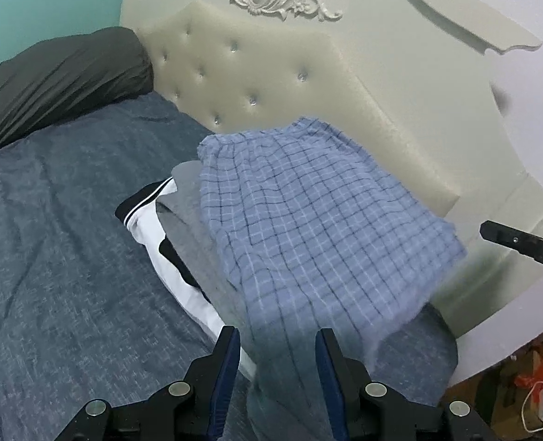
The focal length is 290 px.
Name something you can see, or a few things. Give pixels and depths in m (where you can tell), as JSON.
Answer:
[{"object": "white-and-black garment", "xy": [150, 220], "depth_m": 0.380}, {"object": "blue-grey sheet", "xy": [21, 290]}, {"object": "blue plaid garment", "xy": [312, 230], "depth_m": 0.205}, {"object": "grey garment", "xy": [188, 220], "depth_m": 0.229}, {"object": "cream tufted headboard", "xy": [275, 81], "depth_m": 0.526}, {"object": "dark grey rolled duvet", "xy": [21, 90]}]

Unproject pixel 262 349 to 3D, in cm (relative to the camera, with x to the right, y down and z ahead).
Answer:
(-0.5, 6.3, 13.0)

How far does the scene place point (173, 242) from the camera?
274 mm

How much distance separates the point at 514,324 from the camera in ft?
1.42

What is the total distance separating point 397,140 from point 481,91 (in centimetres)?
16.8

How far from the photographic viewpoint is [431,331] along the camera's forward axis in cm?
43.1

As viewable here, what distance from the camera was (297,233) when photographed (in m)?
0.20

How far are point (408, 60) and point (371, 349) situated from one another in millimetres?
425

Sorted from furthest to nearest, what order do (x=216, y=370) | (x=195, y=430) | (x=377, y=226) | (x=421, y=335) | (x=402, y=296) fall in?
1. (x=421, y=335)
2. (x=377, y=226)
3. (x=402, y=296)
4. (x=216, y=370)
5. (x=195, y=430)

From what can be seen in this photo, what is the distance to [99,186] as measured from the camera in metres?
0.52

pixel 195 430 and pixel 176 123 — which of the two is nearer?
pixel 195 430

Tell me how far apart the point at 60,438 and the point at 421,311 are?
546 mm

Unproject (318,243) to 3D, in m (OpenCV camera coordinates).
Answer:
(0.033, 0.016, 0.196)

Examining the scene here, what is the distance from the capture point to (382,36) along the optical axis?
371 millimetres

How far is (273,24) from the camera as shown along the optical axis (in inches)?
18.94

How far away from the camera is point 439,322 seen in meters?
0.46

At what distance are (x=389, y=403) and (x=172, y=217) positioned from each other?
0.891ft

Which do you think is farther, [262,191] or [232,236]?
[262,191]
